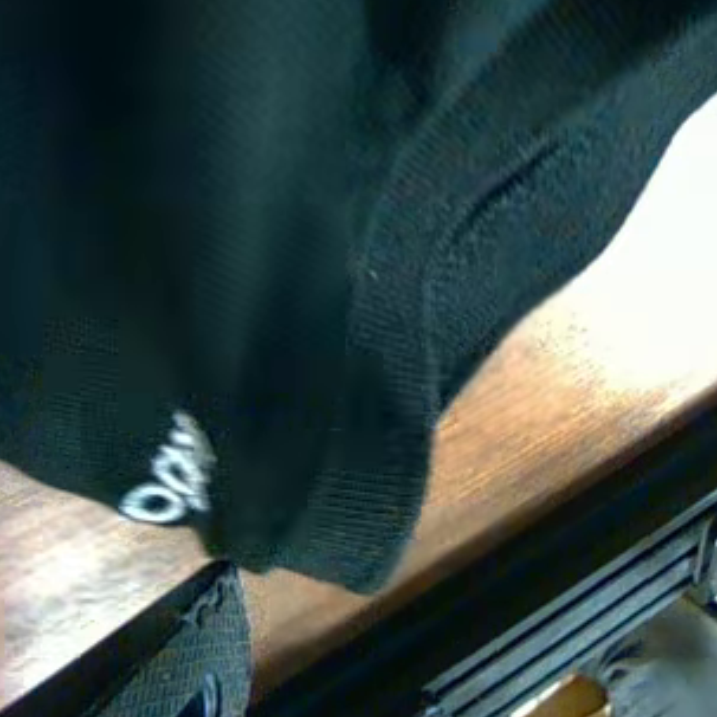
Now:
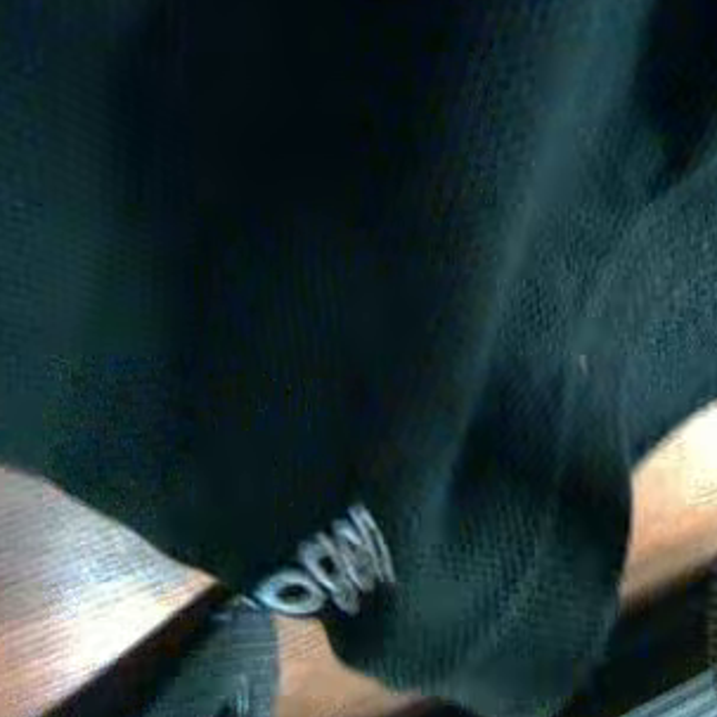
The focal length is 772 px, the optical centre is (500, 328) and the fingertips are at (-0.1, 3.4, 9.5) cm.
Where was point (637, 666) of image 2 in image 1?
[535, 575]
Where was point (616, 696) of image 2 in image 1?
[518, 603]
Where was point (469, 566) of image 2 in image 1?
[279, 449]
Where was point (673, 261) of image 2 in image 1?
[447, 183]
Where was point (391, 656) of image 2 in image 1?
[232, 534]
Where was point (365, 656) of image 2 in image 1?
[222, 544]
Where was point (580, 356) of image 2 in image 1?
[369, 271]
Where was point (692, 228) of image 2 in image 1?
[453, 150]
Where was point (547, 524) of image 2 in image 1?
[345, 406]
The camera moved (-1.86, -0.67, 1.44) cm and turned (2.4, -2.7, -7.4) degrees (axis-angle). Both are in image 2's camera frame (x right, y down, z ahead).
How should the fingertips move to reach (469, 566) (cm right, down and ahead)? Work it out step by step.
In image 1: (279, 449)
Lens distortion: small
Without the rotation = (279, 449) rotated by (-2.4, 2.7, 7.4) degrees = (301, 453)
Parallax in x = 301 - 469 = -168 px
Pixels from centre = 301 - 500 = -199 px
Depth = (focal length * move right - pixels from centre * move ahead) / parallax = (772 * (-1.86) - (-199) * 1.44) / (-168) = (-1435.92 - (-286.56)) / (-168) = -1149.36 / (-168) = 6.8 cm
Right of the camera = (x - centre x) * depth / focal length = (469 - 500) * 6.8 / 772 = -0.3 cm
Down from the camera = (y - centre y) * depth / focal length = (566 - 328) * 6.8 / 772 = 2.1 cm
From the fingertips = (right, down, depth) - fingertips = (-0.3, 2.1, 6.8) - (-0.1, 3.4, 9.5) = (-0.2, -1.3, -2.7) cm
If I closed now, would that point be between the fingertips? no
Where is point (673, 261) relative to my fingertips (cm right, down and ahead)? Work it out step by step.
In image 1: (447, 183)
Lens distortion: small
Without the rotation = (447, 183) rotated by (-2.4, 2.7, 7.4) degrees = (500, 213)
Parallax in x = 500 - 673 = -173 px
Pixels from centre = 500 - 500 = 0 px
Depth = (focal length * move right - pixels from centre * move ahead) / parallax = (772 * (-1.86) - 0 * 1.44) / (-173) = (-1435.92 - 0) / (-173) = -1435.92 / (-173) = 8.3 cm
Right of the camera = (x - centre x) * depth / focal length = (673 - 500) * 8.3 / 772 = 1.9 cm
Down from the camera = (y - centre y) * depth / focal length = (261 - 328) * 8.3 / 772 = -0.7 cm
From the fingertips = (right, down, depth) - fingertips = (1.9, -0.7, 8.3) - (-0.1, 3.4, 9.5) = (2.0, -4.1, -1.2) cm
If I closed now, would that point be between the fingertips? no
